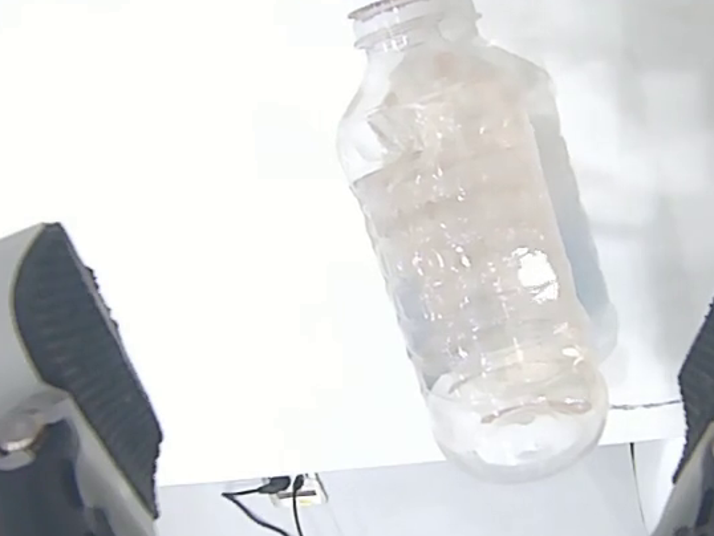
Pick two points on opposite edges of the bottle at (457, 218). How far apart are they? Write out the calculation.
Actual span ≈ 6.2 cm
Opposite edges: (372, 243), (550, 193)
Apparent span = √((550 - 372)² + (243 - 193)²) = 185 px
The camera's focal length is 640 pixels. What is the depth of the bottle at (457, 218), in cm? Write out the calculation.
Depth = focal length × actual span / apparent span = 640 × 6.2 / 185 = 21.4 cm
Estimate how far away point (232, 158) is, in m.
0.281
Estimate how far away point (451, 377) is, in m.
0.226
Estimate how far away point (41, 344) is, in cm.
9.7
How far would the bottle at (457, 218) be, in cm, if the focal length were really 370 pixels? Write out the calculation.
Depth = focal length × actual span / apparent span = 370 × 6.2 / 185 = 12.4 cm
